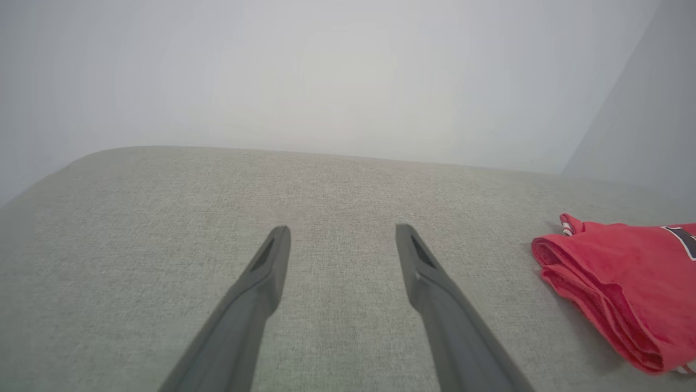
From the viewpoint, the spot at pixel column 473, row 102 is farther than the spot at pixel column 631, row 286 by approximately 373 millimetres.
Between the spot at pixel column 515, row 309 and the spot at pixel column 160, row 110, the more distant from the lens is the spot at pixel column 160, row 110.
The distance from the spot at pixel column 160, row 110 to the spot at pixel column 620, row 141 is 1096 millimetres.
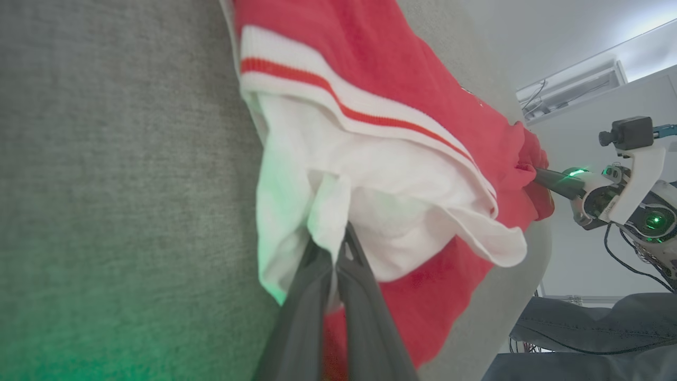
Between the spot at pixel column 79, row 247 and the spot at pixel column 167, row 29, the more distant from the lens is the spot at pixel column 167, row 29.
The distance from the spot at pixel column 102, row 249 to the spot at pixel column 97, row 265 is 4 millimetres.
